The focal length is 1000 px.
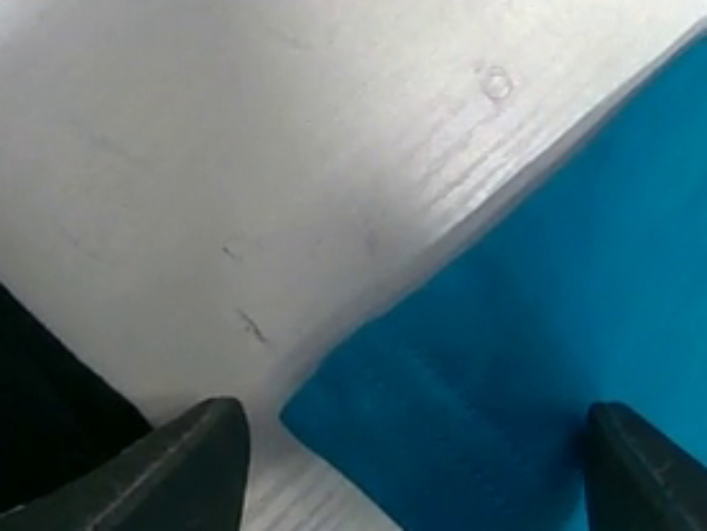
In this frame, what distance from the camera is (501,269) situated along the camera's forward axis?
15.3cm

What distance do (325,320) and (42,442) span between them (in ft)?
0.141

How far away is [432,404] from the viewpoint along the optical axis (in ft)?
0.517

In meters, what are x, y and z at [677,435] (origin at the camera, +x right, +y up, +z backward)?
(0.057, -0.030, -0.168)

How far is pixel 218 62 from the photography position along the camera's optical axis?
138 mm

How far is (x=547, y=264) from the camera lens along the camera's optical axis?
0.154 meters

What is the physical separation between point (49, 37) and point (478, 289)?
0.070m

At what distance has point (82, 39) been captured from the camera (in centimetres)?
13.4

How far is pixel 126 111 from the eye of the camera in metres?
0.138

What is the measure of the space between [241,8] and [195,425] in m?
0.055

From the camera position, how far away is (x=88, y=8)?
133mm

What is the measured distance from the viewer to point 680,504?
0.096 meters

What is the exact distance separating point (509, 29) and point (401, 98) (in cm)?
1.9

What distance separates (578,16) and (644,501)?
0.248 feet

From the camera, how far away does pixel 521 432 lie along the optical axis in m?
0.162

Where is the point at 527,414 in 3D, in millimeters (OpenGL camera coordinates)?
(29, -25, -161)

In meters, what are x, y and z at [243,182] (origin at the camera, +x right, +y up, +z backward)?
(-0.015, 0.011, -0.143)
